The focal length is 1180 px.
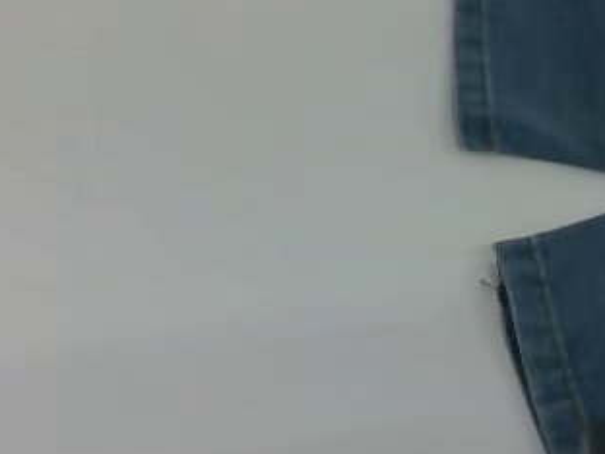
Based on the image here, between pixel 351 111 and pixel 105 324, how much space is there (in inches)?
6.12

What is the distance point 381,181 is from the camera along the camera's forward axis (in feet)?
1.789

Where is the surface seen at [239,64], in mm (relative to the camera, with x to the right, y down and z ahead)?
(-31, -80, 599)

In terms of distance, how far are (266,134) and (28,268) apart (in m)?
0.123

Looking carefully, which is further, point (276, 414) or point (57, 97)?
point (57, 97)

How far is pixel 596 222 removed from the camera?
0.511 meters

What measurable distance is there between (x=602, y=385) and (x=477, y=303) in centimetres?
6.5

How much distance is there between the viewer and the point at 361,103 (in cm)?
57.5

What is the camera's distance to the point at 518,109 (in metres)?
0.558

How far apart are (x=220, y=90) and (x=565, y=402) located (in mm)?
235

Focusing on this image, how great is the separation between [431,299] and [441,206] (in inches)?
1.99

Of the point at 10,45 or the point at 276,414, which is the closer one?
the point at 276,414

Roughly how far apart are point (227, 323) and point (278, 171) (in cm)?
8.4

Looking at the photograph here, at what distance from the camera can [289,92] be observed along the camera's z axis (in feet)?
1.917

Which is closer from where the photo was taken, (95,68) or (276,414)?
(276,414)

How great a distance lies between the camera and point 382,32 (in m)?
0.603

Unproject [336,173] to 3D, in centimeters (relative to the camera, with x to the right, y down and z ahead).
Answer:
(1.6, -2.5, 55.1)

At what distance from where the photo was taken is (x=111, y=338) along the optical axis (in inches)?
20.06

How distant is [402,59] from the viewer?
1.937 feet

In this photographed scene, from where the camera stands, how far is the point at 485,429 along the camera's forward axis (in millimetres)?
465

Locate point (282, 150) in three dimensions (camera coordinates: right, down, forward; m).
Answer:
(-0.009, -0.036, 0.563)
